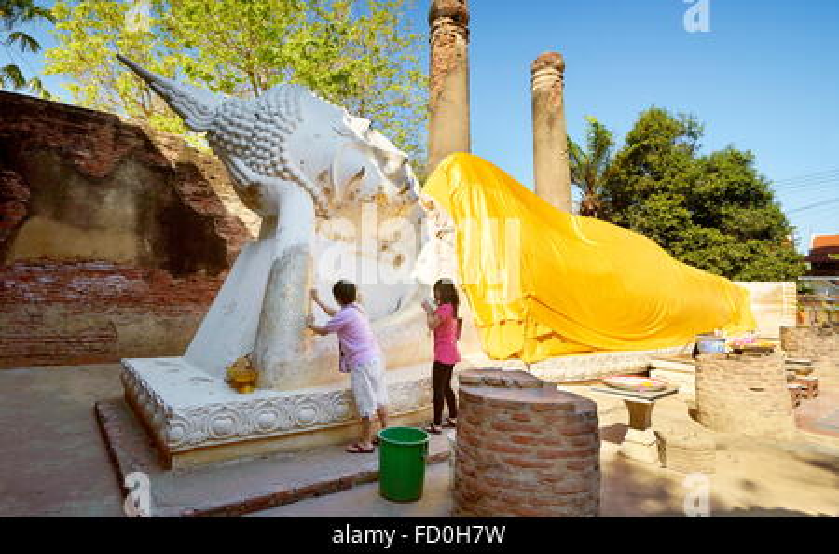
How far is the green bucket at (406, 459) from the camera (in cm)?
242.8
